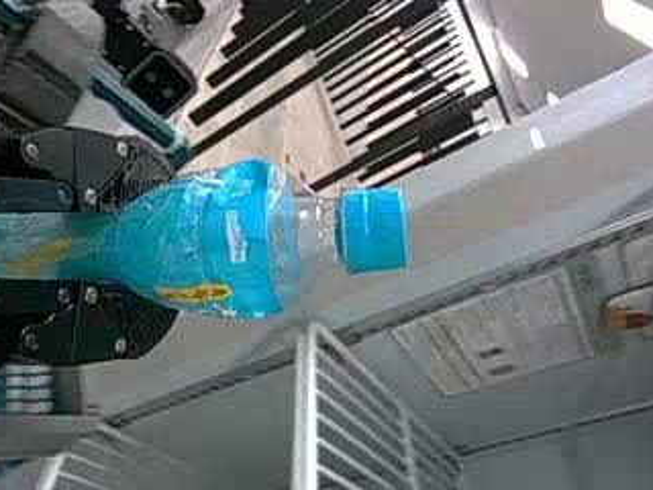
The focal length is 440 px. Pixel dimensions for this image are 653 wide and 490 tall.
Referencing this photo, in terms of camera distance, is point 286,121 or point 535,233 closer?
point 535,233

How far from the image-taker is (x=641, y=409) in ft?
1.53

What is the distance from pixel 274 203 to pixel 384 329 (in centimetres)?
27.6

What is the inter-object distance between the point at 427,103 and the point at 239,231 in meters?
3.69

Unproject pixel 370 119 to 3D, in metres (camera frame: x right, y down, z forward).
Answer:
(0.364, -1.053, 3.718)

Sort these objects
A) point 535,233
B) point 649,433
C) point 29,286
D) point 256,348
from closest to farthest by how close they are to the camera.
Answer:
point 29,286, point 535,233, point 256,348, point 649,433

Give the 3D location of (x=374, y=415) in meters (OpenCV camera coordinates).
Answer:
(0.040, 0.145, 0.377)

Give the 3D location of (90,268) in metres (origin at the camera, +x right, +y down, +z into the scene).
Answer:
(-0.069, 0.007, 0.128)

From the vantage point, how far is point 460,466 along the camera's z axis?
522mm

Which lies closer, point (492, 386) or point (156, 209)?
point (156, 209)

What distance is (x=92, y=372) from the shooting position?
0.41m

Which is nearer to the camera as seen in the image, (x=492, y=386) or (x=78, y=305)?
(x=78, y=305)

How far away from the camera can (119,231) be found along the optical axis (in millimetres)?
123

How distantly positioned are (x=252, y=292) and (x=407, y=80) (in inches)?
156.88

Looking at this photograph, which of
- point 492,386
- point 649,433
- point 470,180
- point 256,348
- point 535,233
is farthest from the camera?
point 649,433

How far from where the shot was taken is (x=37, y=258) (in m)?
0.12

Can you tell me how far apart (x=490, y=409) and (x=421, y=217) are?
0.918 feet

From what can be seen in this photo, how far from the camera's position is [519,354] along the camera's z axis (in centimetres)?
39.7

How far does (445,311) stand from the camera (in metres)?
0.35

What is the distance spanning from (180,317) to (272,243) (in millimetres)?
274

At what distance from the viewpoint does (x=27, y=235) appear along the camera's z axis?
0.12 metres

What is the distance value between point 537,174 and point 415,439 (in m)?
0.28

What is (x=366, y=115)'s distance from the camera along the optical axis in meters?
3.73
